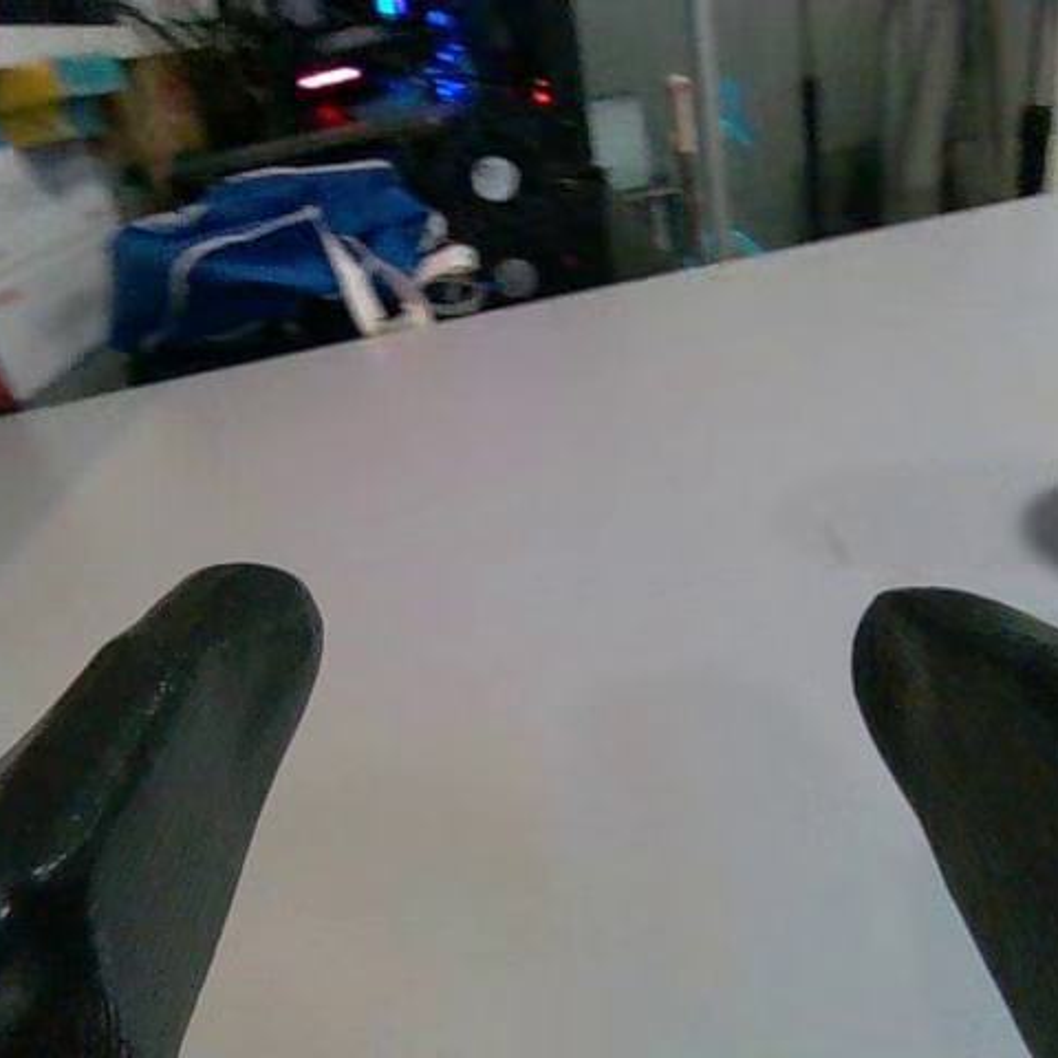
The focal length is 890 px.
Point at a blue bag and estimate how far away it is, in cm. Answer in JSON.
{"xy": [225, 265], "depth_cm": 78.7}
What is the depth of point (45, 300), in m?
0.901
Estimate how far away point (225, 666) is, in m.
0.080
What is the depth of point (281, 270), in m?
0.798
